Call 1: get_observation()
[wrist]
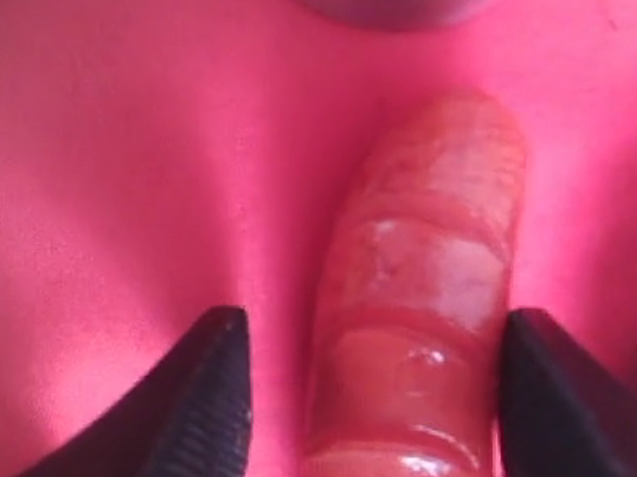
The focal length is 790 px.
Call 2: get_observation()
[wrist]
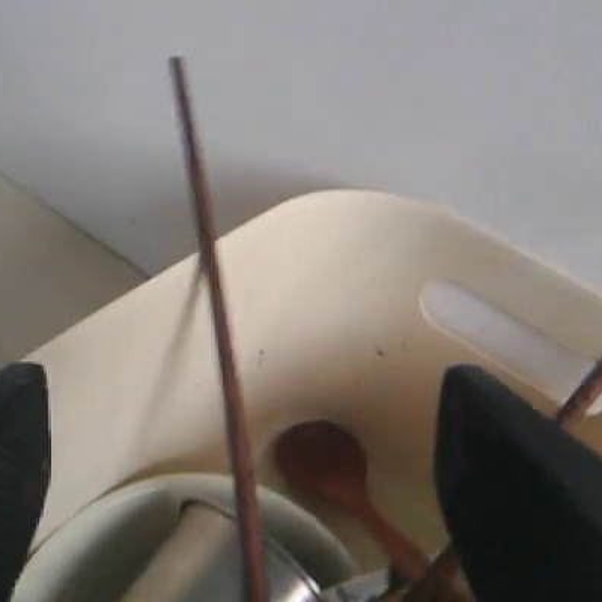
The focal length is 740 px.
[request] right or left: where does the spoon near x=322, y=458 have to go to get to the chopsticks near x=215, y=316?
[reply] left
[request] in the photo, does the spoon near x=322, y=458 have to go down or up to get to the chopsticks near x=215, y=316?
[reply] up
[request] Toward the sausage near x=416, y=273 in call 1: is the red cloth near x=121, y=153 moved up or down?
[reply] down
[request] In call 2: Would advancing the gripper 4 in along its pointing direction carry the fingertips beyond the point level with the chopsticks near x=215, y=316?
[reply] no
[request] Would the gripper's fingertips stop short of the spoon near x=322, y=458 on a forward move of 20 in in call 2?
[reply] no
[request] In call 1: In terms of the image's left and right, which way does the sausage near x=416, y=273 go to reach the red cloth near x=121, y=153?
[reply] left
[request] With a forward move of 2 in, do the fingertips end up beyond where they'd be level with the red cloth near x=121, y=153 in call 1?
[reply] yes
